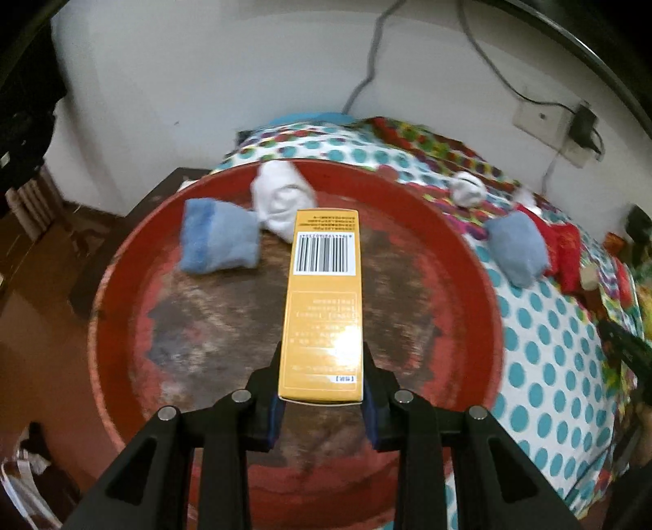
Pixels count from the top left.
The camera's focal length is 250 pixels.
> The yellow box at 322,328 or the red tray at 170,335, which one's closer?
The yellow box is closer to the camera.
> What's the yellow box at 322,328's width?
I'd estimate 28 millimetres.
